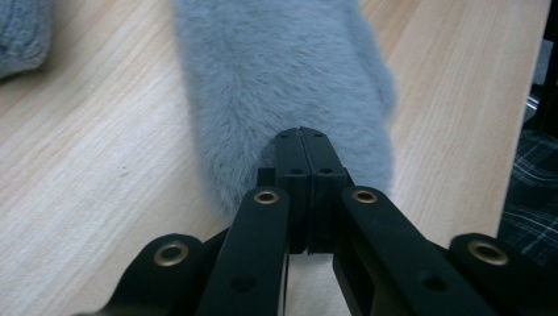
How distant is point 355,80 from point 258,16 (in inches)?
2.06

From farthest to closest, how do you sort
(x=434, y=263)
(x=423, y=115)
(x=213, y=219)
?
(x=423, y=115) → (x=213, y=219) → (x=434, y=263)

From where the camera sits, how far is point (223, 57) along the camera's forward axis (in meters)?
0.114

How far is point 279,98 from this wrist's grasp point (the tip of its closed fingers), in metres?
0.032

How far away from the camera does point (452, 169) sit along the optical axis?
0.141m

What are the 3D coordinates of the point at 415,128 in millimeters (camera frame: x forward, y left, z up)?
(147, -71, 15)

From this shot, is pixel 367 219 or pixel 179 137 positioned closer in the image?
pixel 367 219

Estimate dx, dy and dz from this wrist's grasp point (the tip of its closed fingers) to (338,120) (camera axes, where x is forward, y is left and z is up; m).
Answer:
(0.006, -0.015, 0.022)

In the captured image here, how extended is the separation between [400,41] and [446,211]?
10.2 centimetres

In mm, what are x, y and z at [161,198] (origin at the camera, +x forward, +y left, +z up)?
(114, 47, -16)

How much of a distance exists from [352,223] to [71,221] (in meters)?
0.102

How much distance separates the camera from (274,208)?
0.070 metres

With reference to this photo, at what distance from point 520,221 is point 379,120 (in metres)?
0.199

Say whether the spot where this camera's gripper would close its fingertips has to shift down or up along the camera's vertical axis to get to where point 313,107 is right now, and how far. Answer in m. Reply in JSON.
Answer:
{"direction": "up", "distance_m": 0.027}

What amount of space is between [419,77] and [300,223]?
126 mm

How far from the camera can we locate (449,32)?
0.592 ft

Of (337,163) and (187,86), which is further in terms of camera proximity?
(187,86)

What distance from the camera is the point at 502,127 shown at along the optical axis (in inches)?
6.16

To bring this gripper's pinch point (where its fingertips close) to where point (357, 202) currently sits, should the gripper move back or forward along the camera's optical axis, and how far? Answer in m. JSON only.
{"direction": "back", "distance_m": 0.041}

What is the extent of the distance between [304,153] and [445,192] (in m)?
0.086

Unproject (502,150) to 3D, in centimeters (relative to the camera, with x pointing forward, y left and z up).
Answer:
(15.0, -11.9, 0.4)

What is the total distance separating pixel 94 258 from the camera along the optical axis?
10.2cm

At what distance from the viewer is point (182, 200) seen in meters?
0.114

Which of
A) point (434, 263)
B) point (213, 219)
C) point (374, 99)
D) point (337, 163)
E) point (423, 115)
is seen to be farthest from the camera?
point (423, 115)

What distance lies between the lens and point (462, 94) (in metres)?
0.161

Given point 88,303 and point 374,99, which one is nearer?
point 88,303

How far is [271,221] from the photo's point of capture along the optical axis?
65 mm
